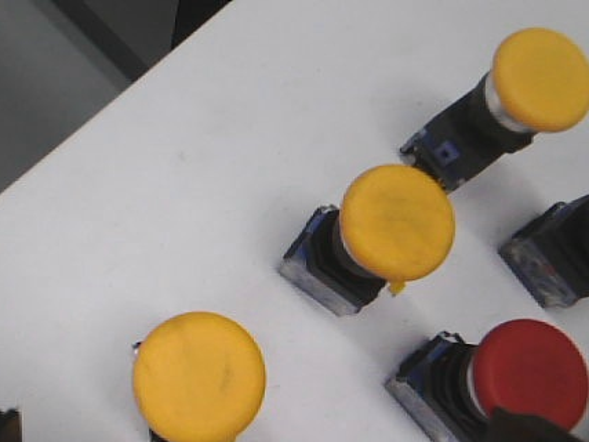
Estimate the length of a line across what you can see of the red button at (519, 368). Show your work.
Actual span ≈ 3.6 cm
Opposite edges: (474, 359), (587, 382)
Span in the image = √((587 - 474)² + (382 - 359)²) = 115 px
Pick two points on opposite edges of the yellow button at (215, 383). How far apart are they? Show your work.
Actual span ≈ 3.6 cm
Opposite edges: (136, 363), (262, 395)
Span in the image = √((262 - 136)² + (395 - 363)²) = 130 px
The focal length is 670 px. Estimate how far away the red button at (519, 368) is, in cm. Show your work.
Distance = focal length · actual span / span in the image = 670 · 3.6 / 115 = 21.0 cm
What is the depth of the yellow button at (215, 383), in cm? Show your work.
Distance = focal length · actual span / span in the image = 670 · 3.6 / 130 = 18.6 cm
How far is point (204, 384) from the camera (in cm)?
18.8
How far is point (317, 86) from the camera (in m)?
0.295
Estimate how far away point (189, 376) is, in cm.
18.7
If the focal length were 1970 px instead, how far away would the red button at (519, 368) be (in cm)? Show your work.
Distance = focal length · actual span / span in the image = 1970 · 3.6 / 115 = 61.7 cm
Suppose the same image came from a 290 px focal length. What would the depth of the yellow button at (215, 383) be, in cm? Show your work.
Distance = focal length · actual span / span in the image = 290 · 3.6 / 130 = 8.0 cm
